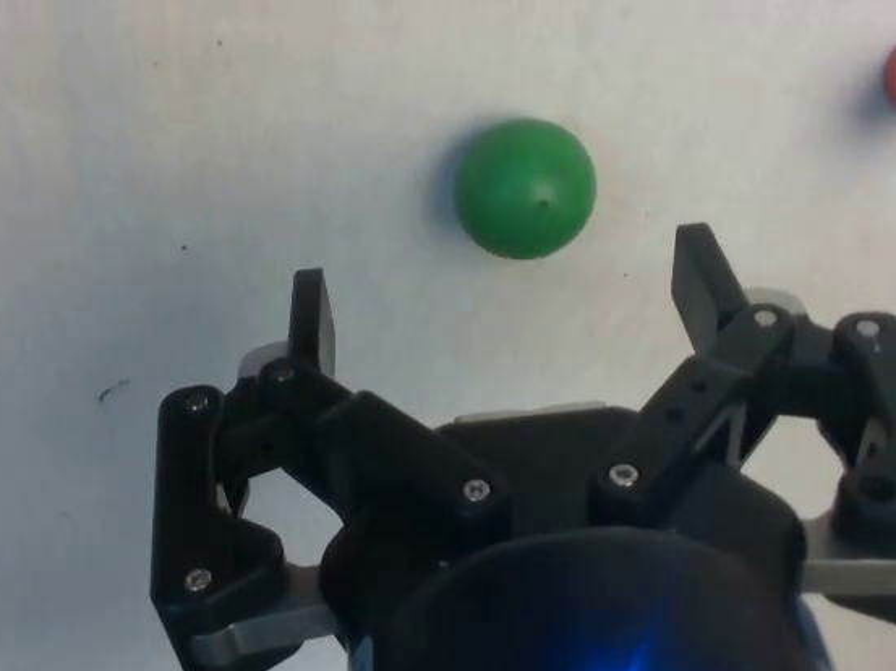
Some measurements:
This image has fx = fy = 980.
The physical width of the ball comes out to 4.4 cm.
